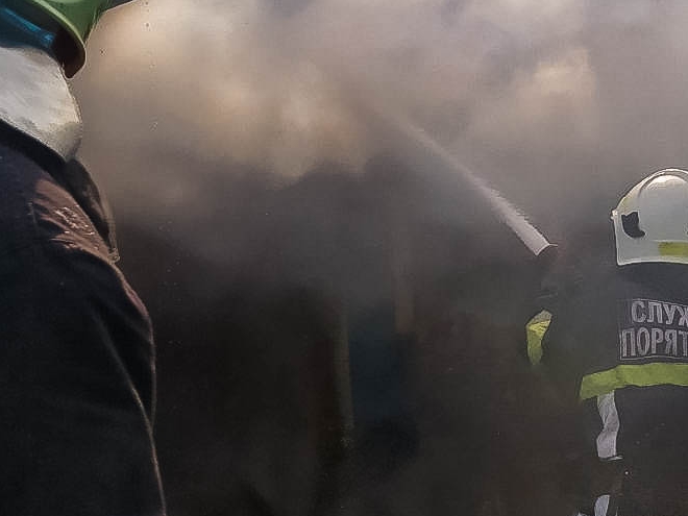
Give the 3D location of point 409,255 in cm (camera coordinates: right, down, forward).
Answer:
(48, -2, 754)

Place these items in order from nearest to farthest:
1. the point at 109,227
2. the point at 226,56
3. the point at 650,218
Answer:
the point at 109,227 < the point at 650,218 < the point at 226,56

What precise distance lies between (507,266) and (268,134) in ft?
6.07

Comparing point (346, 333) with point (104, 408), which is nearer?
point (104, 408)

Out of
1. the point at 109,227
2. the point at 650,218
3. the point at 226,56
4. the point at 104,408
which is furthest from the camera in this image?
the point at 226,56

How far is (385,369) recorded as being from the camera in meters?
7.59

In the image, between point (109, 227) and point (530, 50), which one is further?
point (530, 50)

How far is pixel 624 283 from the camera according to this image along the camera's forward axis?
4.04 m

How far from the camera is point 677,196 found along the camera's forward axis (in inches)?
162

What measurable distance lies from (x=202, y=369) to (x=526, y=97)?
2.92 meters

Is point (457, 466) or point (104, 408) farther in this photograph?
point (457, 466)

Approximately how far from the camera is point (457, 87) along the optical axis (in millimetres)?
7343

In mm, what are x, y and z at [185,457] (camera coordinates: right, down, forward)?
(-1010, 1285, 6977)

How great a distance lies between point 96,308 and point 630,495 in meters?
3.16

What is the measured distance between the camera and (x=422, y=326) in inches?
298

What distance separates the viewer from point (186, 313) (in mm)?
7052

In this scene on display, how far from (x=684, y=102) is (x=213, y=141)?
370cm

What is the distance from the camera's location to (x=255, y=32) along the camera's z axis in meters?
6.70

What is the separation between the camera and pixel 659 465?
3.76 metres

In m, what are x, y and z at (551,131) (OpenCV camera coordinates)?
(1.49, -0.90, 7.42)

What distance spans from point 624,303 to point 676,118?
14.3ft

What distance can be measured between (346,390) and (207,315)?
3.81 feet

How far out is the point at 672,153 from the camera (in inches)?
300
